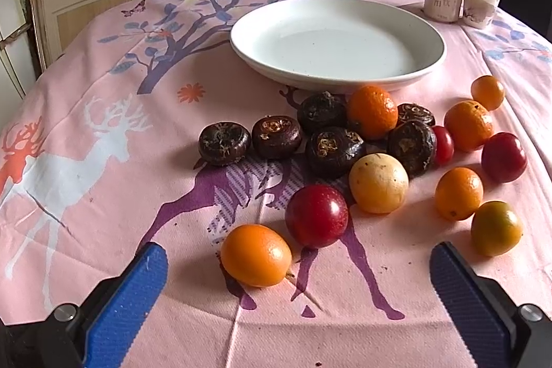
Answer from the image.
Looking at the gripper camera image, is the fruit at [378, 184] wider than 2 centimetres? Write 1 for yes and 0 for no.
1
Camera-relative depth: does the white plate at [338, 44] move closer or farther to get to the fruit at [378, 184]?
Closer.
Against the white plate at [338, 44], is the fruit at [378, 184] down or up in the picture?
Down.
